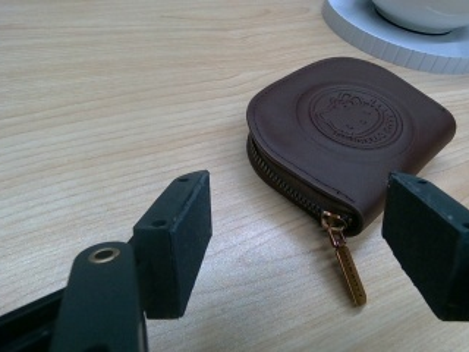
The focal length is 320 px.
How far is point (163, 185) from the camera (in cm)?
15.5
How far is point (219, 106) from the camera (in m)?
0.198
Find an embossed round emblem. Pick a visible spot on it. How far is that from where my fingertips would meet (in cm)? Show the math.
Where the fingertips would meet: pixel (295, 197), depth: about 11.4 cm
Embossed round emblem: pixel (355, 118), depth: about 16.5 cm
Ahead = object depth - fingertip depth = 16.5 - 11.4 = 5.1 cm
Right of the fingertips: about 3.5 cm
Down from the fingertips: about -3.8 cm
Distance = sqrt(ahead^2 + right^2 + down^2) = sqrt(5.1^2 + 3.5^2 + (-3.8)^2) = 7.3 cm
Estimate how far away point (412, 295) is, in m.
0.137
